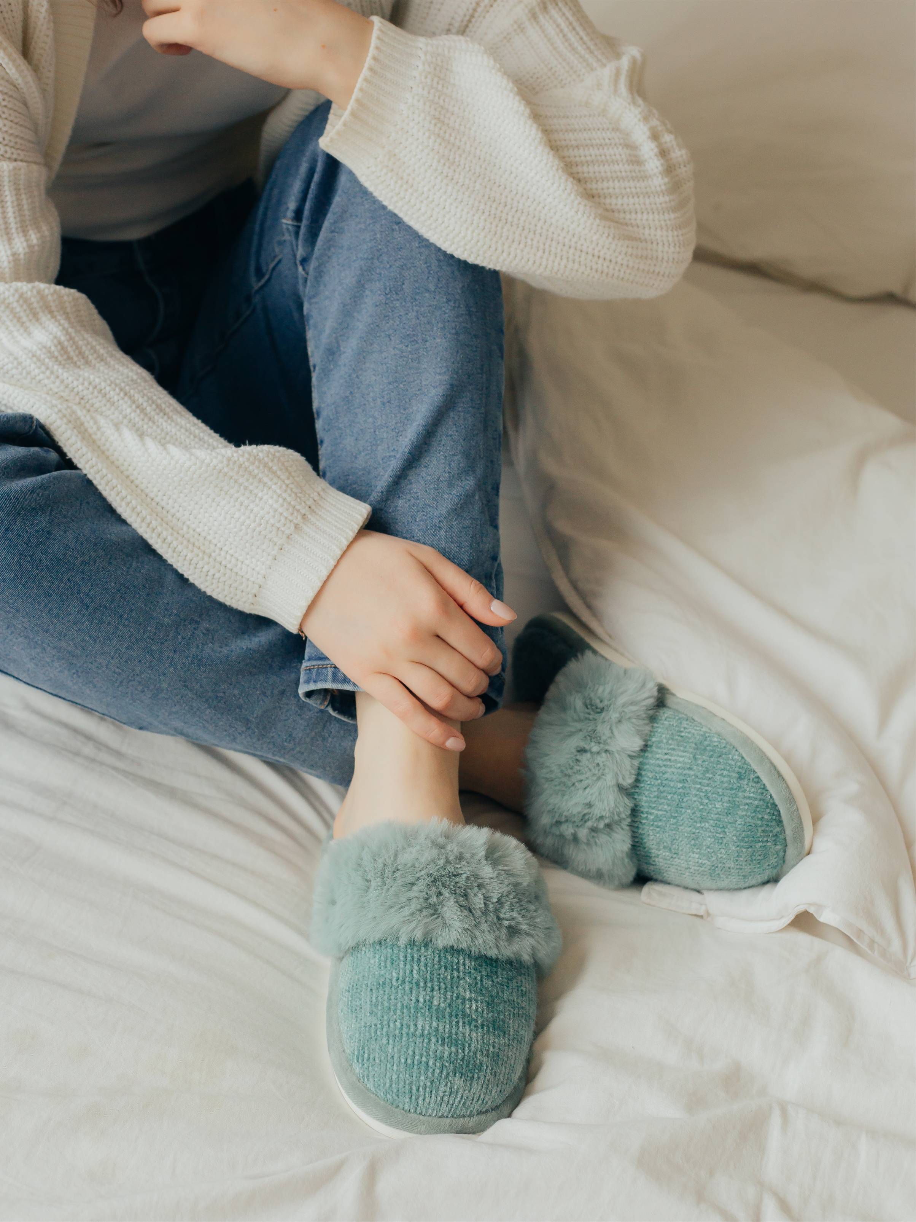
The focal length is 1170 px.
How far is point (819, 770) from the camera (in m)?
0.708
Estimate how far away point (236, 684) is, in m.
0.691
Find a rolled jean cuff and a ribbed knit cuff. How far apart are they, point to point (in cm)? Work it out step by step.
Rolled jean cuff: at (343, 689), depth ≈ 69.5 cm
Ribbed knit cuff: at (375, 99), depth ≈ 69.0 cm
Difference in the image plane ≈ 35.0 cm
Depth difference = 69.5 − 69.0 = 0.5 cm
Distance = √(difference in the image plane² + depth difference²) = √(35.0² + 0.5²) = 35.0 cm
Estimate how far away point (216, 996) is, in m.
0.645
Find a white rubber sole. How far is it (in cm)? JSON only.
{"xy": [713, 709], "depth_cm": 72.1}
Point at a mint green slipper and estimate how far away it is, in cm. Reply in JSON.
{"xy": [433, 973], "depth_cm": 60.8}
